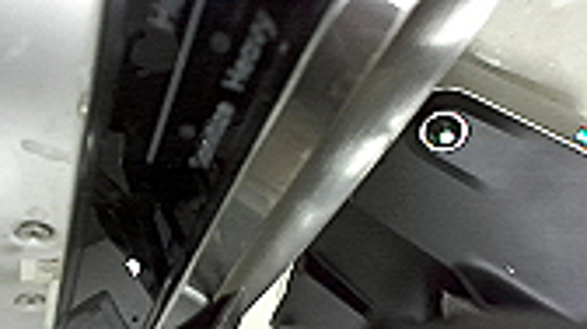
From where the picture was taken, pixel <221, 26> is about 9.7 centimeters away.
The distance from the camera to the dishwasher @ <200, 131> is 12.0 centimeters.
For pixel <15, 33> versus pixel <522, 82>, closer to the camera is pixel <15, 33>.
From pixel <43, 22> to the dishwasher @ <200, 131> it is 5.4 centimeters.
